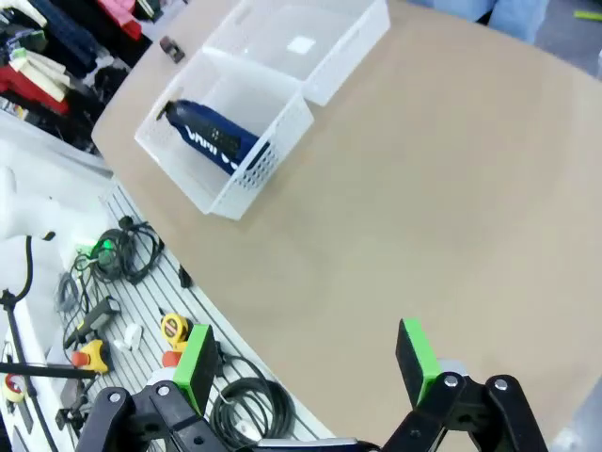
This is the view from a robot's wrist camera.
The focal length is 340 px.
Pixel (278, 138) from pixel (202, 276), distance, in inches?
9.3 inches
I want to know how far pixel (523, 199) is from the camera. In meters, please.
0.343 meters
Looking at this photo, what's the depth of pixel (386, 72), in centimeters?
46.7 centimeters
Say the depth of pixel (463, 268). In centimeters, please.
35.7 centimeters
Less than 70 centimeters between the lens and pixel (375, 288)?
yes
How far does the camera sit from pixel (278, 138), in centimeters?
46.1 centimeters
